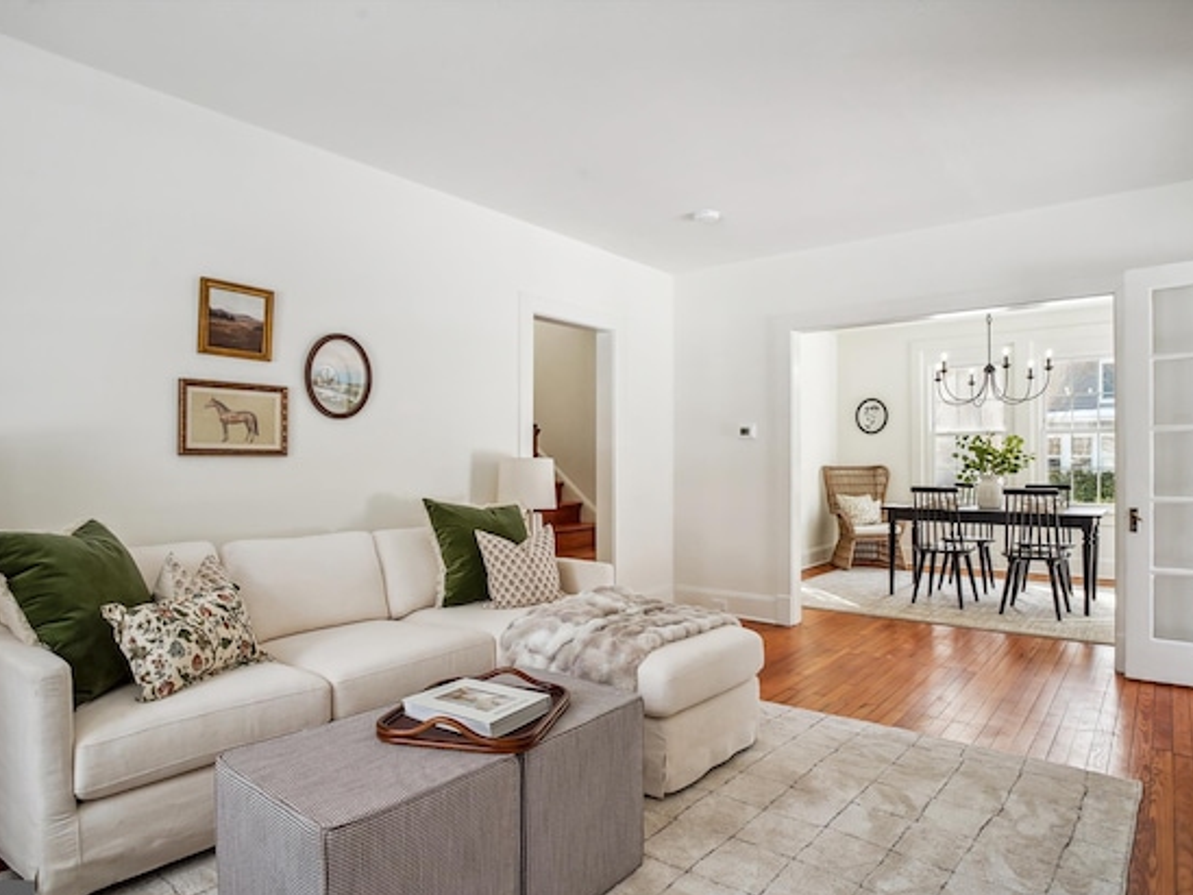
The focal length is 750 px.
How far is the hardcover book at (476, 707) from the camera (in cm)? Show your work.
Edge pixels: (408, 696), (531, 722)
Real span ≈ 31.6 cm
Apparent span = sqrt((531 - 408)^2 + (722 - 696)^2) = 126 px
Depth = focal length * real span / apparent span = 750 * 31.6 / 126 = 188.1 cm
